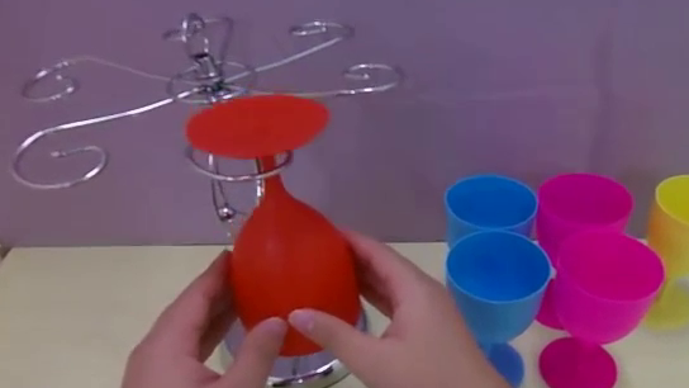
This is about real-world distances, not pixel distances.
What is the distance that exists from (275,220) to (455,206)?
7.66 inches

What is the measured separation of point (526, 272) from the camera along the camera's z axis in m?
0.45

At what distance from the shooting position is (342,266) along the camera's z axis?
400 mm

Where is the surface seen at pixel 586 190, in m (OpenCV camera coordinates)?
(0.213, -0.004, 0.509)

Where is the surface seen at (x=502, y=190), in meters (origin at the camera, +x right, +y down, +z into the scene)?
(0.139, -0.003, 0.519)

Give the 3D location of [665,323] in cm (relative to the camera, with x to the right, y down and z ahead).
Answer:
(32.8, 14.8, 57.5)

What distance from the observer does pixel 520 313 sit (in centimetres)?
45.2

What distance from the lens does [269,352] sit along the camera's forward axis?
369 mm

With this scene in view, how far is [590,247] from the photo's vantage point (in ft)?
1.50

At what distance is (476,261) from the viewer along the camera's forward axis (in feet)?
1.53

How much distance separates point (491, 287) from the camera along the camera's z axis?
0.45m

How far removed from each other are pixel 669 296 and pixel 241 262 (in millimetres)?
474

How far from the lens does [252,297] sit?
39.0cm

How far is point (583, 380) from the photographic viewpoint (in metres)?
0.55

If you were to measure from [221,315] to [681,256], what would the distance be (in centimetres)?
40.0
